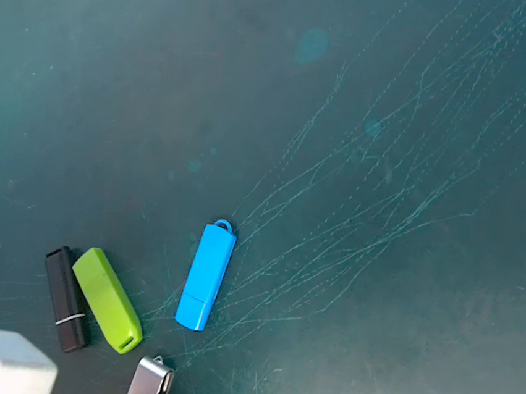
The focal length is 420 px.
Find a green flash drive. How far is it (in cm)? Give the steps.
Position in the image: (98, 280)
Edge pixels: (84, 253), (131, 349)
Size in pixels = sqrt((131 - 84)^2 + (349 - 253)^2) = 107 px
True size ≈ 6.0 cm
Depth = focal length * true size / size in pixels = 420 * 6.0 / 107 = 23.6 cm
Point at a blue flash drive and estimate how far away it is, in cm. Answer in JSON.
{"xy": [217, 241], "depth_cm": 22.0}
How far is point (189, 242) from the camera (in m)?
0.23
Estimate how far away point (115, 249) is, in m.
0.25
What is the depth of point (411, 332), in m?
0.19
